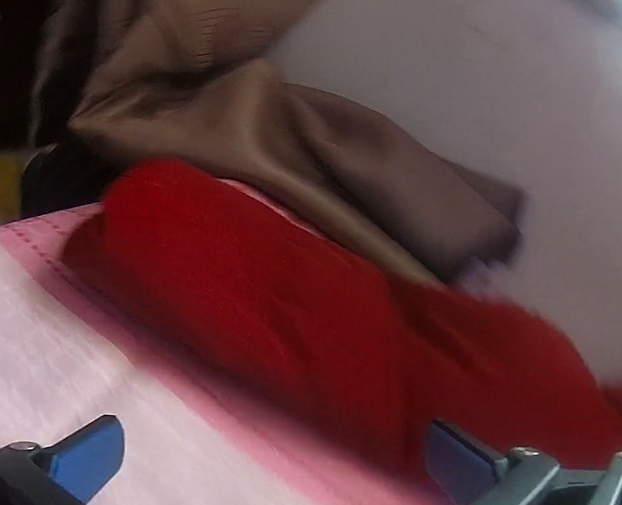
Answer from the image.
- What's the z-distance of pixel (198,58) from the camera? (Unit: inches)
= 19.8
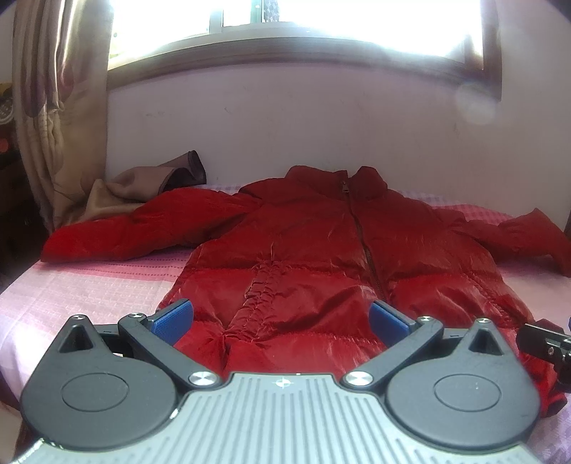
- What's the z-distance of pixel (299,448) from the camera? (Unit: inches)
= 1.5
